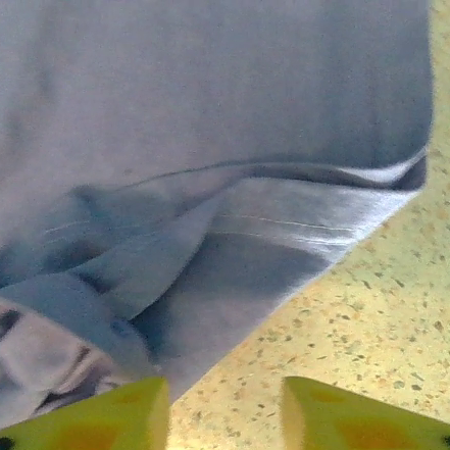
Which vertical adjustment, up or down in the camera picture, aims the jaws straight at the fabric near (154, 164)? Up.
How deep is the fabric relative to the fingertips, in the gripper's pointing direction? 79 mm.
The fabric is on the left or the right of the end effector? Left.
